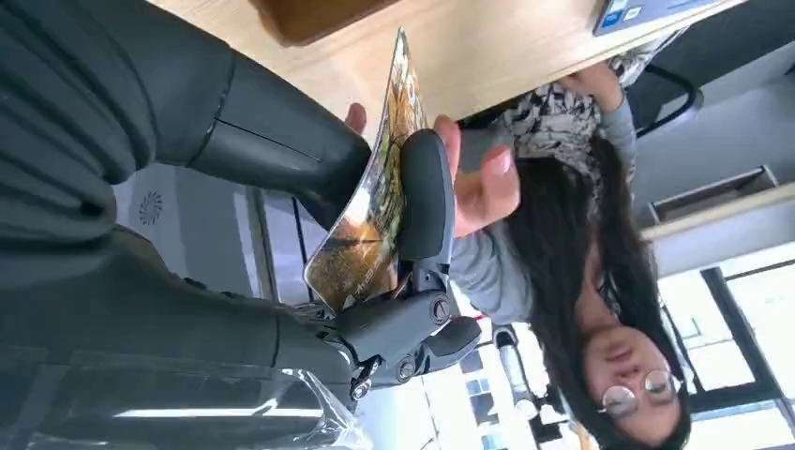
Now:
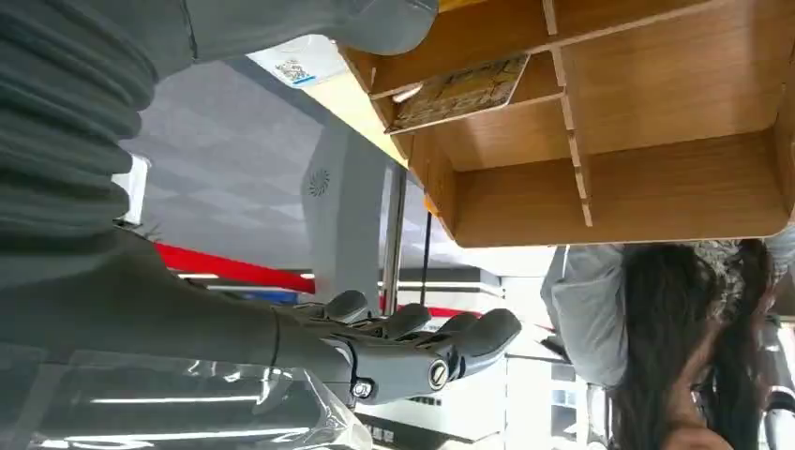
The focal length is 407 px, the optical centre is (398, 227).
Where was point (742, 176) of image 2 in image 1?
out of view
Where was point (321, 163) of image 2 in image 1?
[146, 192]
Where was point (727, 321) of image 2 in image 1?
[603, 215]
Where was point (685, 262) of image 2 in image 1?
[554, 170]
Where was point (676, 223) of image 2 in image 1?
out of view
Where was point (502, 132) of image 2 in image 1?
out of view
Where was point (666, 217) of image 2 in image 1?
out of view
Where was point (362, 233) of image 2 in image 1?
[219, 260]
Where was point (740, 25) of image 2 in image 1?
out of view
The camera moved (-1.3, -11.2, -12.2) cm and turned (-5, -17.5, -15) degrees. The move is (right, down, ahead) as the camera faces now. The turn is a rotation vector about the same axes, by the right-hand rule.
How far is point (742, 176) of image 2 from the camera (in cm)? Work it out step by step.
Match in image 1: out of view, so can't triangulate
Depth ≈ 22.5 cm
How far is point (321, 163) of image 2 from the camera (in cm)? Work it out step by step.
Match in image 1: (146, 192)
Lens distortion: small
Corrected for the turn = (146, 192) rotated by (5, 17.5, 15) degrees = (310, 120)
Parallax in y = 120 - 163 = -43 px
Pixels from centre = 120 - 227 = -107 px
Depth = (focal length · move down - pixels from centre · move ahead) / parallax = (407 · (-11.2) - (-107) · (-12.2)) / (-43) = (-4558.4 - 1305.4) / (-43) = -5863.8 / (-43) = 136.4 cm
